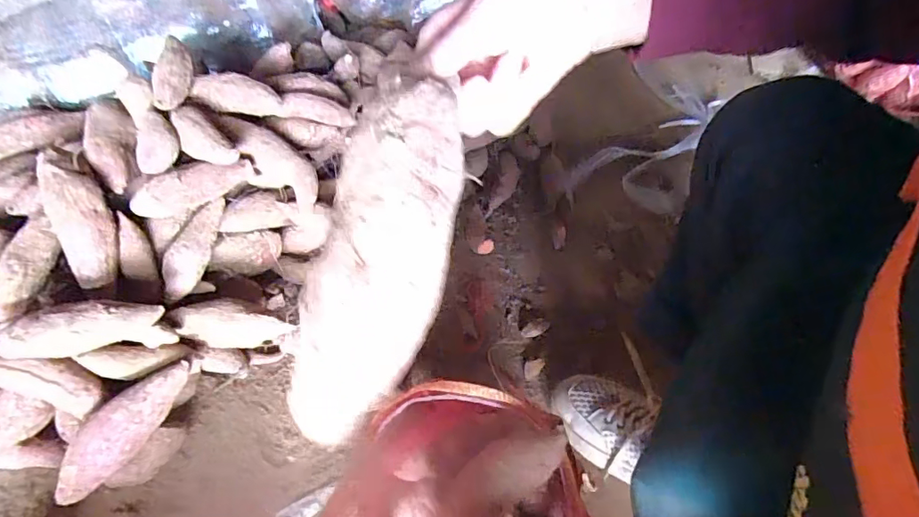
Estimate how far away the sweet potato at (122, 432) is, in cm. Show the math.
Edge pixels: (189, 362), (54, 497)
Physical size ≈ 21.2 cm
Size in the image = √((189 - 54)² + (497 - 362)²) = 191 px
Focal length ≈ 530 px
Distance from the camera = focal length · physical size / size in the image = 530 · 21.2 / 191 = 58.8 cm
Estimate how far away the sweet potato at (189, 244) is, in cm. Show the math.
Edge pixels: (220, 198), (170, 303)
Physical size ≈ 15.1 cm
Size in the image = √((220 - 170)² + (303 - 198)²) = 116 px
Distance from the camera = focal length · physical size / size in the image = 530 · 15.1 / 116 = 69.0 cm
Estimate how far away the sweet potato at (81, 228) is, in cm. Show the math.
Edge pixels: (49, 149), (111, 285)
Physical size ≈ 17.7 cm
Size in the image = √((111 - 49)² + (285 - 149)²) = 149 px
Distance from the camera = focal length · physical size / size in the image = 530 · 17.7 / 149 = 63.0 cm
